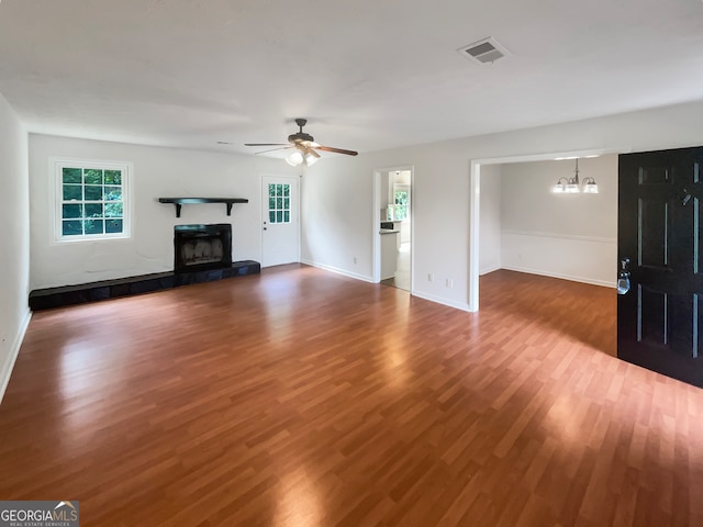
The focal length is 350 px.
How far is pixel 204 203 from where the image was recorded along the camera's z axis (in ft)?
21.7

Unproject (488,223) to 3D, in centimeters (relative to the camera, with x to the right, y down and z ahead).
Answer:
(288, -84, 729)

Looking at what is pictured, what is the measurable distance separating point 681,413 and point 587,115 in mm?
2747

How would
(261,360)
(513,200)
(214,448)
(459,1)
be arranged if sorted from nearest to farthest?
(459,1) < (214,448) < (261,360) < (513,200)

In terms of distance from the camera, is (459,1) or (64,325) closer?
(459,1)

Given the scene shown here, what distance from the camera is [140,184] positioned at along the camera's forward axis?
19.2 feet

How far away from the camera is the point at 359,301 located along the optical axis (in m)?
5.32

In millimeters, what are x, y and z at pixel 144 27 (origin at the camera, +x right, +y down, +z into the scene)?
(-1118, -1272, 1869)

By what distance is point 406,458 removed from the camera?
2070mm

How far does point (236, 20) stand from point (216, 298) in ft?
14.4

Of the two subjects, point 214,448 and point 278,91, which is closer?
point 214,448

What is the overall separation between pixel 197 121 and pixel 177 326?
2446mm

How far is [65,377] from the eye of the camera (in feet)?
9.86

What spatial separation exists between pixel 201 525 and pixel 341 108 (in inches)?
129

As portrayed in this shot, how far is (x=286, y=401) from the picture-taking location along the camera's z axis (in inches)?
105

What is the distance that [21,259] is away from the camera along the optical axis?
13.6 ft

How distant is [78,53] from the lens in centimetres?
220

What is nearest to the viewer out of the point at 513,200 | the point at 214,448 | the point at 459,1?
the point at 459,1

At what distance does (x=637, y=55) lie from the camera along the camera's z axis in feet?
7.05

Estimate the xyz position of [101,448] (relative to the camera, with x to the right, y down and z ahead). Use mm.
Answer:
(-1547, 1146, 2143)

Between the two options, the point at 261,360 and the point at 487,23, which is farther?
the point at 261,360

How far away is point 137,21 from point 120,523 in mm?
2496

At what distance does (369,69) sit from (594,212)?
571 cm
